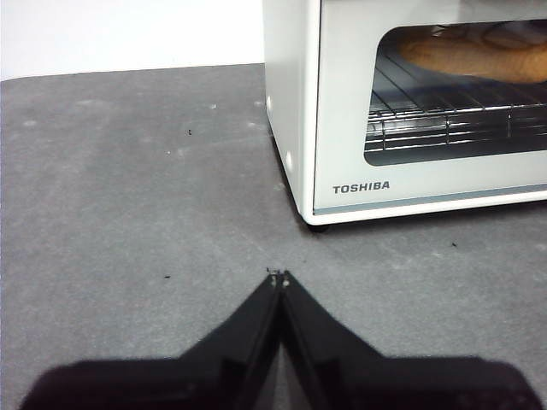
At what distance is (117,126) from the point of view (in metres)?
0.48

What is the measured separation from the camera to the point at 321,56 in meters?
0.22

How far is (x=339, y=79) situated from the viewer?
0.23 meters

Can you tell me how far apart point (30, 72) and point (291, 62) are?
57.5 cm

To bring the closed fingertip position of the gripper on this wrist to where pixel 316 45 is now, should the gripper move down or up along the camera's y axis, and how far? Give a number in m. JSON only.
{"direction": "up", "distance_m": 0.117}

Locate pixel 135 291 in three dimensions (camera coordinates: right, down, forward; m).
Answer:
(-0.098, 0.059, 0.265)

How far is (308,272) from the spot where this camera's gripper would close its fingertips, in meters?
0.16

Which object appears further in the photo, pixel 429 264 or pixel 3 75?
pixel 3 75

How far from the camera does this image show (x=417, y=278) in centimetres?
27.1

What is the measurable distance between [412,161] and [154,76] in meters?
0.50

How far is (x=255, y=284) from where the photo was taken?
269mm

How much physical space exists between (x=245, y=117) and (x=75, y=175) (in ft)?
0.68

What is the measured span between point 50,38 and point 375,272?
0.62 metres

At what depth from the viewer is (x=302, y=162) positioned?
0.26 metres

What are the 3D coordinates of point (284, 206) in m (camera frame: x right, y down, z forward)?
(0.004, 0.001, 0.341)

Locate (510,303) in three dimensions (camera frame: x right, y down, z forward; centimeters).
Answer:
(14.9, 6.3, 25.2)

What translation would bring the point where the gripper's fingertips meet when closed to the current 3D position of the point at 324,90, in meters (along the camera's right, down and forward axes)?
(0.025, -0.097, 0.104)

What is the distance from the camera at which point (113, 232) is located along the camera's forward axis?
1.034 feet

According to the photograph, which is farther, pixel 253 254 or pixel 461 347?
pixel 253 254

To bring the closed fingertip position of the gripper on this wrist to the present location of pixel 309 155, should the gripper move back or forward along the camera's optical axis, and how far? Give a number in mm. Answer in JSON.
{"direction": "forward", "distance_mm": 129}

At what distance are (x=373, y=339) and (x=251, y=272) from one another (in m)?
0.09

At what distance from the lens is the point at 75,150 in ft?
1.41

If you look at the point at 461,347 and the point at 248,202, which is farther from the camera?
the point at 248,202

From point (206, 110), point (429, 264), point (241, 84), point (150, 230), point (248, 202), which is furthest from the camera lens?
point (241, 84)

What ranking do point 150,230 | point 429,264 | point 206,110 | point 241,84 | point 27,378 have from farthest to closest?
point 241,84, point 206,110, point 150,230, point 429,264, point 27,378

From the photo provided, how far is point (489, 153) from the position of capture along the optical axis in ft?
0.89

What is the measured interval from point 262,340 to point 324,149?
18.0 cm
